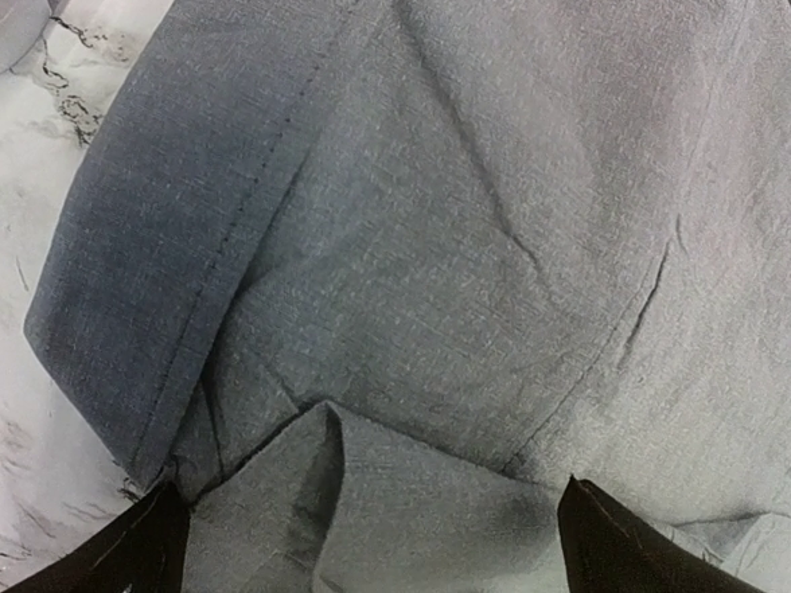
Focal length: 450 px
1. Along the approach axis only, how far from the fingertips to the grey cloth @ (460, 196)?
That'd be 2.8 centimetres.
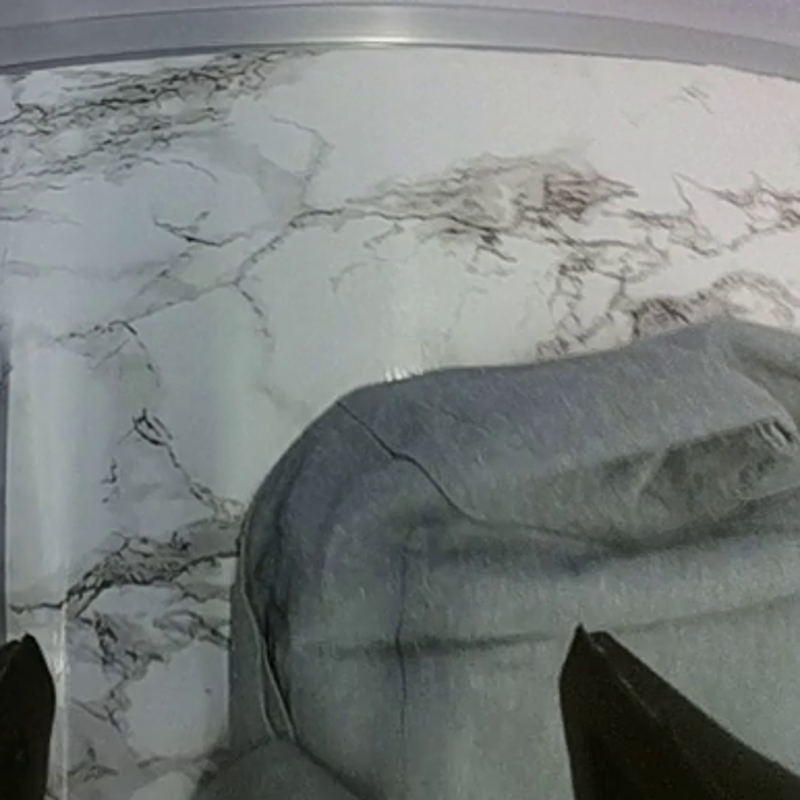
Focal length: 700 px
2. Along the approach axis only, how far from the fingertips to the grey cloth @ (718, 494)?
That'd be 8.6 centimetres.
